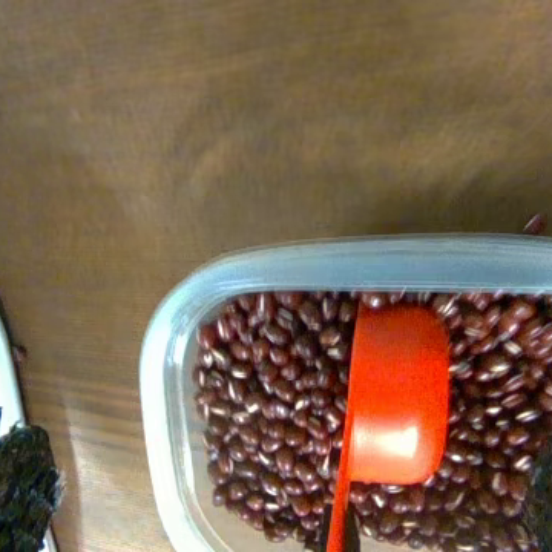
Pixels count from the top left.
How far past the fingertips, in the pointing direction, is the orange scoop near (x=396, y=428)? Projected onto the approach axis, the distance from the fingertips to the orange scoop near (x=396, y=428) comes to 2.9 cm.
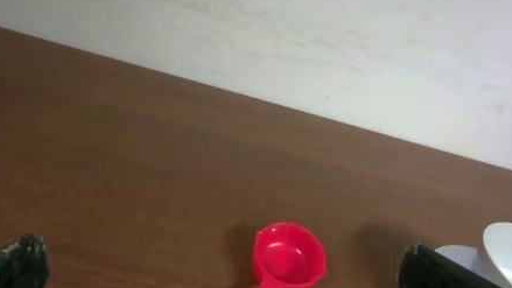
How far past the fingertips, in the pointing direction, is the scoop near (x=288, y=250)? Projected onto the approach axis, the distance from the fingertips to the scoop near (x=288, y=250) comes to 17.6 cm.
